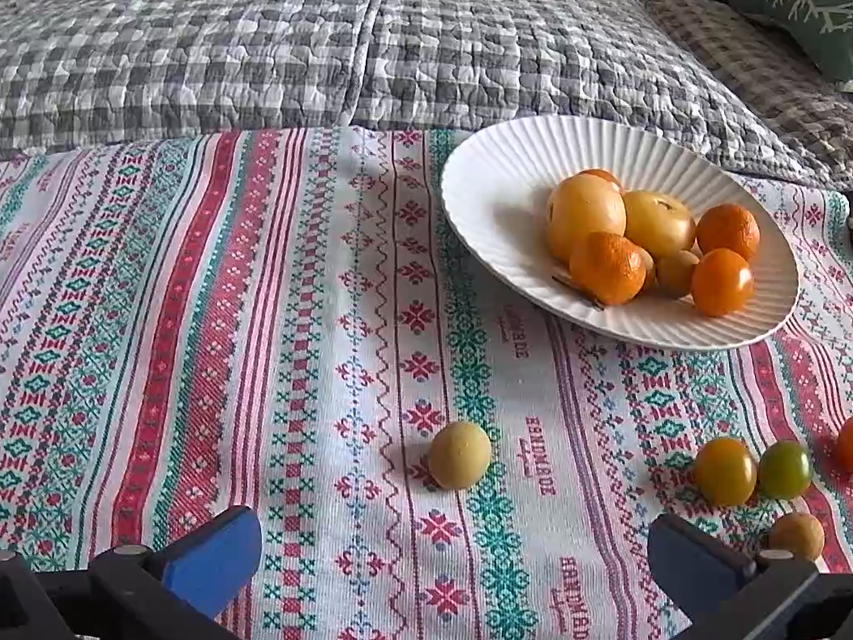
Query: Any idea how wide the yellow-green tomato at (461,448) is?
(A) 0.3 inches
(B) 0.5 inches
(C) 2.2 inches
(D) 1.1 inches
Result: (D) 1.1 inches
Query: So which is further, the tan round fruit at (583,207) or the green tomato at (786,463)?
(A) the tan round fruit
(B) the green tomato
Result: (A) the tan round fruit
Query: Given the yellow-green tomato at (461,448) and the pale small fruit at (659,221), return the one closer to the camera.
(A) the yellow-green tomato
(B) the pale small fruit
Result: (A) the yellow-green tomato
